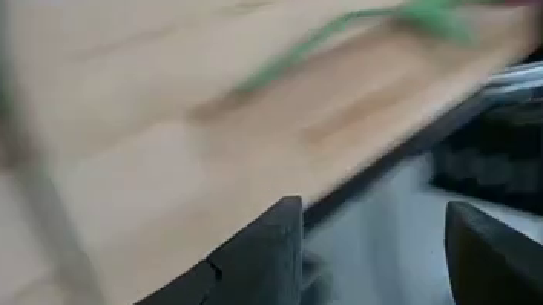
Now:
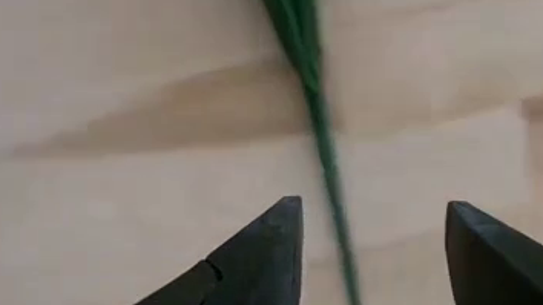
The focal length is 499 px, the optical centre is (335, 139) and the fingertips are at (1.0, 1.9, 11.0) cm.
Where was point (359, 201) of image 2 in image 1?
[81, 213]
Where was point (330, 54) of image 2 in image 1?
[28, 92]
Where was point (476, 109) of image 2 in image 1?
[154, 122]
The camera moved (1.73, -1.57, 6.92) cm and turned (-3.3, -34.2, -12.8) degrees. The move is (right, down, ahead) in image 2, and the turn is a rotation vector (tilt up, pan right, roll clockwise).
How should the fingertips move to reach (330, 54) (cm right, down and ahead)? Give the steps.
Same point in image 1: (28, 92)
Lens distortion: too large to triangulate
Estimated depth ≈ 17.5 cm
Right of the camera = (x - centre x) * depth / focal length = (330 - 335) * 17.5 / 499 = -0.2 cm
Down from the camera = (y - centre y) * depth / focal length = (54 - 139) * 17.5 / 499 = -3.0 cm
From the fingertips = (right, down, depth) - fingertips = (-0.2, -3.0, 17.5) - (1.0, 1.9, 11.0) = (-1.2, -4.9, 6.5) cm
Would the fingertips close on that exact spot? no
